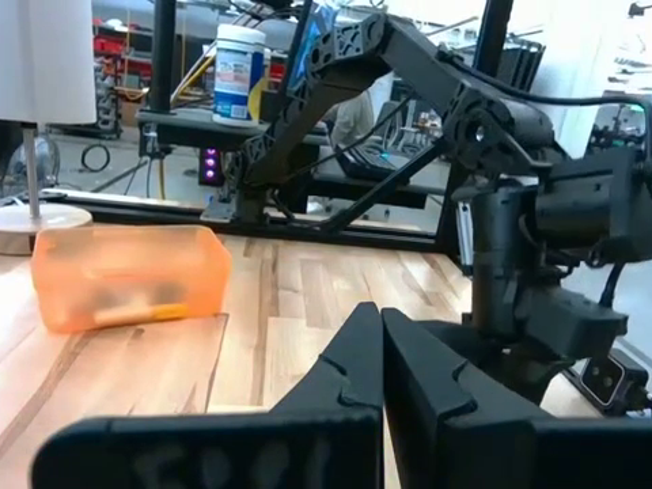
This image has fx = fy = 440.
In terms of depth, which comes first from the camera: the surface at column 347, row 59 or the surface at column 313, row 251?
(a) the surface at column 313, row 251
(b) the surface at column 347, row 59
b
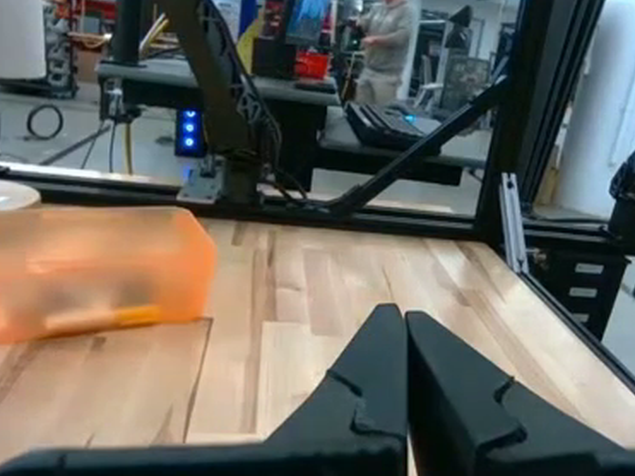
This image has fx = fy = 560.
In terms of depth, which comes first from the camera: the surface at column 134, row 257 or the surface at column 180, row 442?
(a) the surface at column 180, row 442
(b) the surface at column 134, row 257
a
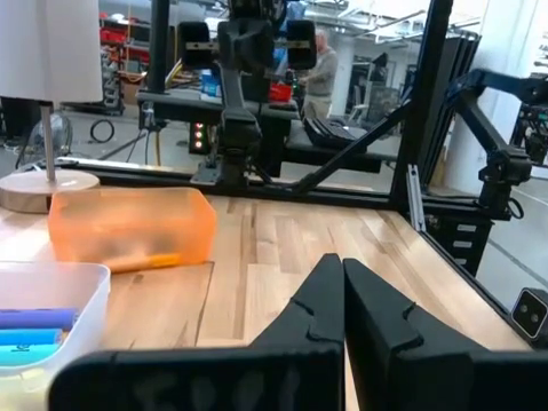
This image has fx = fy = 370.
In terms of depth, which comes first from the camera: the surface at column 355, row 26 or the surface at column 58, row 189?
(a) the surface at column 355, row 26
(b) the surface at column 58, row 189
b
